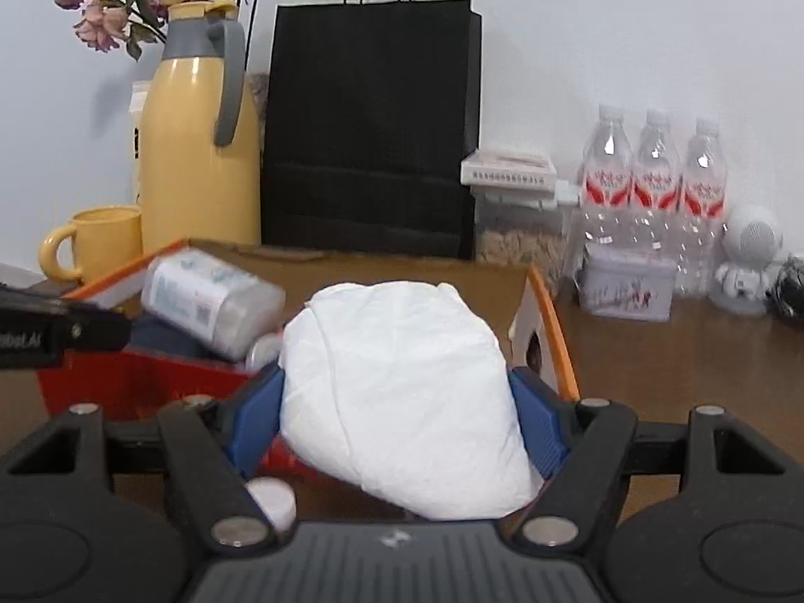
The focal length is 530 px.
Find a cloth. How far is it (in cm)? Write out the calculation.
Pixel: (398, 404)
Edges: (282, 404), (512, 398)
Size in pixels = √((512 − 282)² + (404 − 398)²) = 230 px
Physical size ≈ 5.8 cm
Depth = focal length × physical size / size in pixels = 530 × 5.8 / 230 = 13.4 cm
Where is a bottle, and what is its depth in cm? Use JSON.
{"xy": [706, 173], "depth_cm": 55.6}
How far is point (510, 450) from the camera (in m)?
0.12
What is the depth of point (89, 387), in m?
0.27
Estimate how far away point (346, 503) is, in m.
0.26
